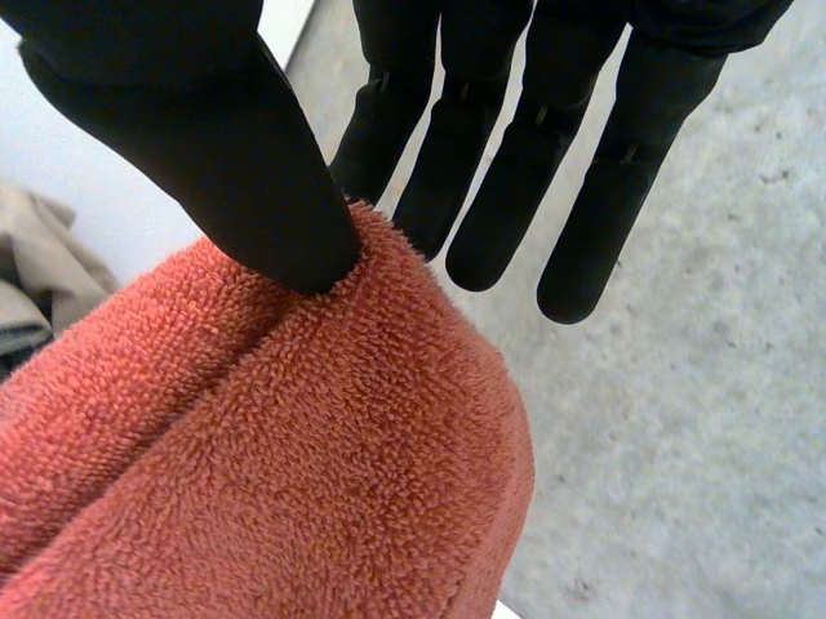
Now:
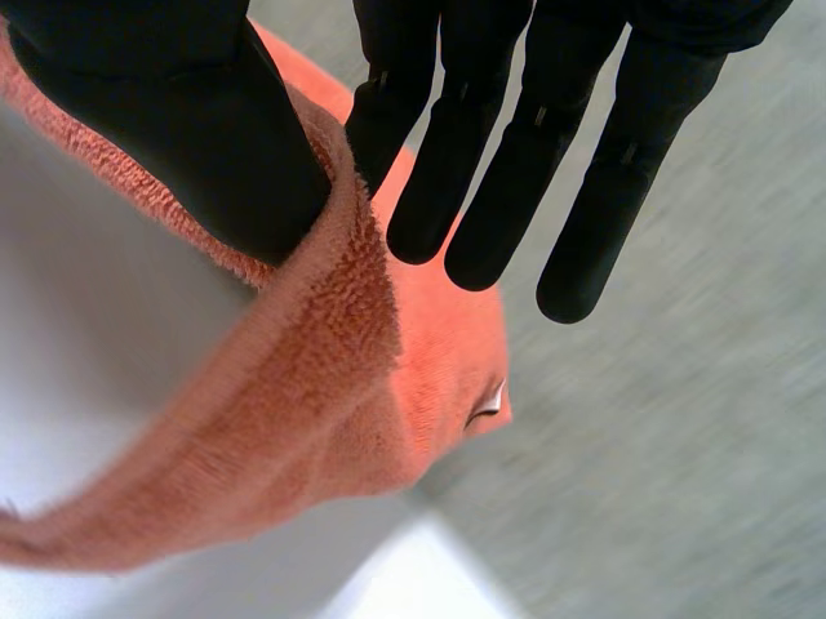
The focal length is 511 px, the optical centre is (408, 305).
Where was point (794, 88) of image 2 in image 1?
out of view
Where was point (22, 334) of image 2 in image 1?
out of view
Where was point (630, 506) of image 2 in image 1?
out of view
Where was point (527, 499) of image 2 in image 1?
out of view
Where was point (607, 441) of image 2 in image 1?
out of view
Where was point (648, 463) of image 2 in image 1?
out of view
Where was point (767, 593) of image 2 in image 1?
out of view
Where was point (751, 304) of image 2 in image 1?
out of view
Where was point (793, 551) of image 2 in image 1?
out of view
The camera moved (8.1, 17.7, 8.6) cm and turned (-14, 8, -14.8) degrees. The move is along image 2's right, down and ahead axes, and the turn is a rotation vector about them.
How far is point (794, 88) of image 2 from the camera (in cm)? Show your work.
In image 1: out of view, so can't triangulate
Depth by eye ~ 44.3 cm
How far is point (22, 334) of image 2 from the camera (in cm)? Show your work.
In image 1: out of view, so can't triangulate
Depth by eye ~ 32.0 cm
